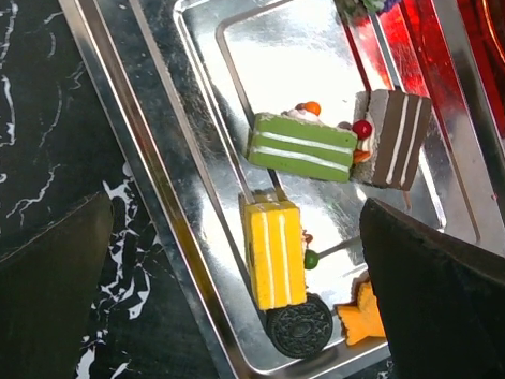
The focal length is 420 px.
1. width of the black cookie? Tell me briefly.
roughly 4.4 cm
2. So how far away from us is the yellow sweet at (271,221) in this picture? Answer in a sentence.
The depth is 26.6 cm.
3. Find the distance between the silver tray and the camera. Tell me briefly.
Estimated at 27.8 cm.
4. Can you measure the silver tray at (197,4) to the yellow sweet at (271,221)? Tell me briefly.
~15.0 cm
